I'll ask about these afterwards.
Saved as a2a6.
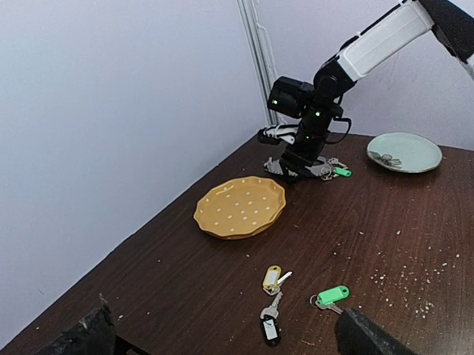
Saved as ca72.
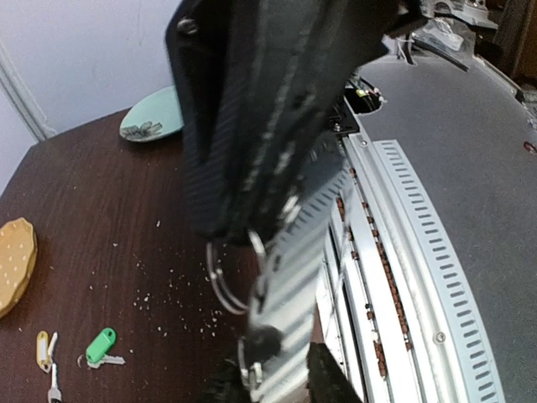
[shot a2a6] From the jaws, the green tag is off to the right as seen in the photo.
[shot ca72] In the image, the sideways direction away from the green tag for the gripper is right.
